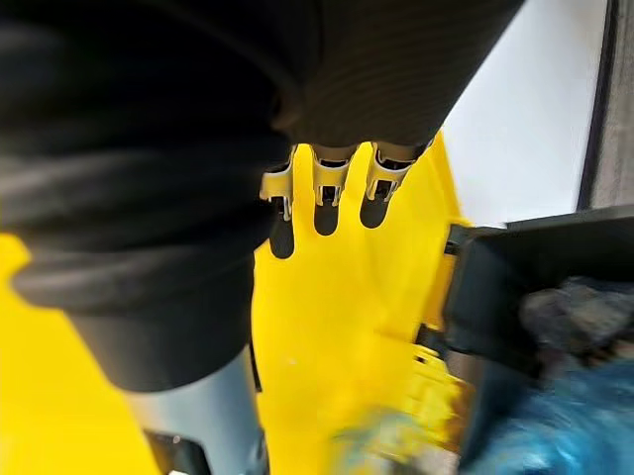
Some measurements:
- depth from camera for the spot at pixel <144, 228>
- About 4.6 cm from the camera.
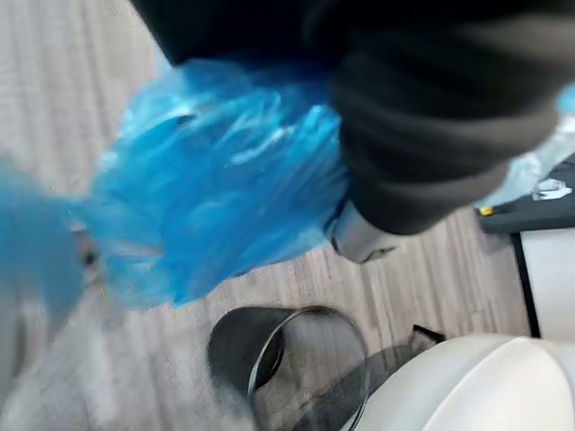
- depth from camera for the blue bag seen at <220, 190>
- About 9.4 cm from the camera.
